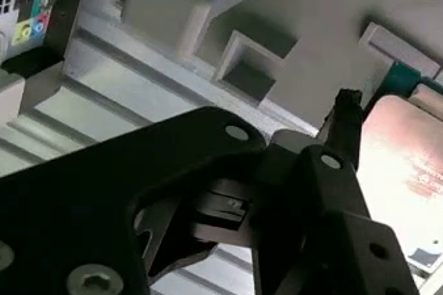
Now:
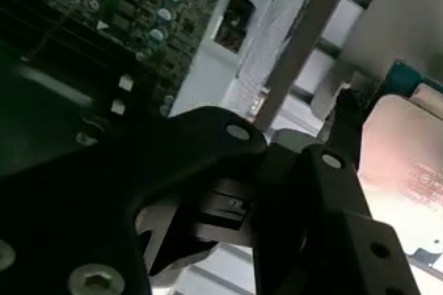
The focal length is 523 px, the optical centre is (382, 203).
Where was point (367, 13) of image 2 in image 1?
out of view
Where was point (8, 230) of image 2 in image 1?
on the gripper
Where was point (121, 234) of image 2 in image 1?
on the gripper
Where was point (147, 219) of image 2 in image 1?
on the gripper
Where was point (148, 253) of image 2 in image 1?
on the gripper
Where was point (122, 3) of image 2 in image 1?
out of view
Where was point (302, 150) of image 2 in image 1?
on the gripper
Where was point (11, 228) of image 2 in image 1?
on the gripper
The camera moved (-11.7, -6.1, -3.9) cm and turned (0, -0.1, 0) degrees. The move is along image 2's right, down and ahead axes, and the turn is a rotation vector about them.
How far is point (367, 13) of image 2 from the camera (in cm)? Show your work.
In image 1: out of view, so can't triangulate
Estimated depth ≈ 33.8 cm
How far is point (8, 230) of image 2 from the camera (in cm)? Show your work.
In image 1: it moves with the camera, so can't triangulate
Estimated depth ≈ 6.5 cm
